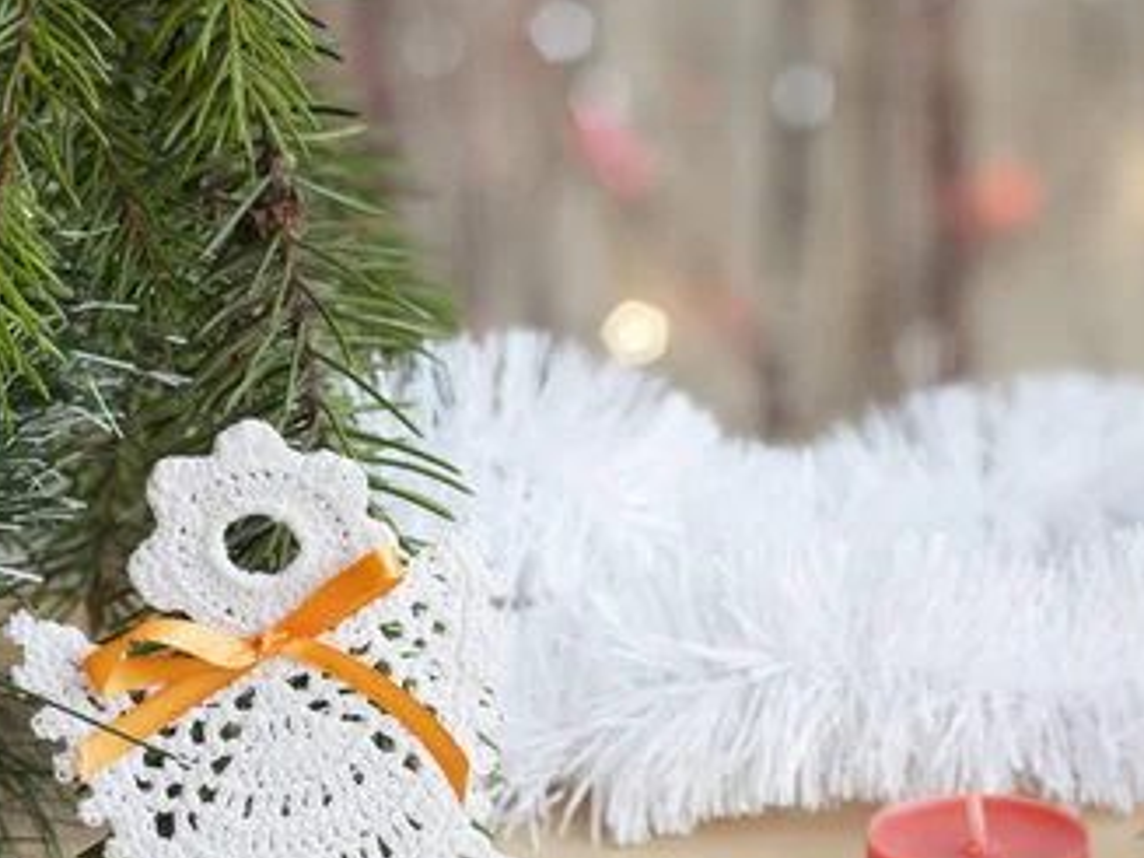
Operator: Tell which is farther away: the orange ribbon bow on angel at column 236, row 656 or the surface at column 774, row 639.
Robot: The surface at column 774, row 639
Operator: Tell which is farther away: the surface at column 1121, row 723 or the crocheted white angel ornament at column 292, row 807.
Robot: The surface at column 1121, row 723
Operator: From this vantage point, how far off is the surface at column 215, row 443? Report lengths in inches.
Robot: 24.4 in
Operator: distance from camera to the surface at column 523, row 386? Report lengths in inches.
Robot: 30.3 in
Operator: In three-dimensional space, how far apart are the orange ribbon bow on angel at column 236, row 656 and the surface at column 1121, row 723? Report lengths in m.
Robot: 0.204 m
